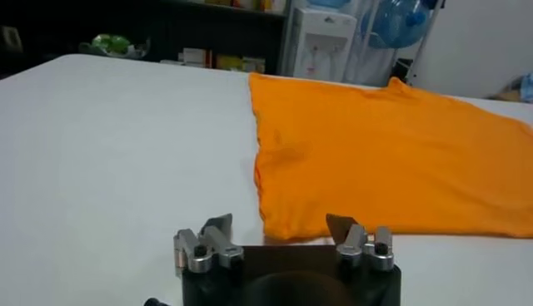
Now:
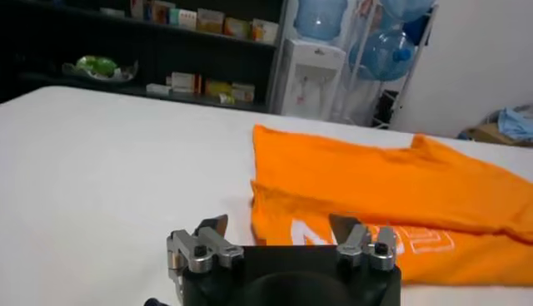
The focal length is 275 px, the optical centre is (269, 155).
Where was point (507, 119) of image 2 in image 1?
[530, 85]
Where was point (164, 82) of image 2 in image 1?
[176, 58]
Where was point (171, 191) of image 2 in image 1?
[181, 133]
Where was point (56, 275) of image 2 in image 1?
[89, 187]
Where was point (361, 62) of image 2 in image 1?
[373, 29]
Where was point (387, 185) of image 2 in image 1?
[383, 131]
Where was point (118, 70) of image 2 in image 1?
[132, 47]
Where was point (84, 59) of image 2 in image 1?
[99, 37]
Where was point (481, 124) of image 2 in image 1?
[503, 91]
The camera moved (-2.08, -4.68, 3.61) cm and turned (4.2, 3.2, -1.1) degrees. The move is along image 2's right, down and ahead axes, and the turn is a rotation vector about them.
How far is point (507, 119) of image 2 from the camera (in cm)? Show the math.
In image 1: (530, 85)
Lens distortion: small
Corrected for the turn = (530, 85) rotated by (-4.2, -3.2, 1.1) degrees = (500, 113)
Shift in x = 500 - 507 = -7 px, too small to triangulate
Depth ≈ 201.5 cm
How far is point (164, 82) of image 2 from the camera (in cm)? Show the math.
In image 1: (176, 58)
Lens distortion: small
Corrected for the turn = (176, 58) rotated by (-4.2, -3.2, 1.1) degrees = (163, 77)
Shift in y = 77 - 82 = -5 px, too small to triangulate
Depth ≈ 179.7 cm
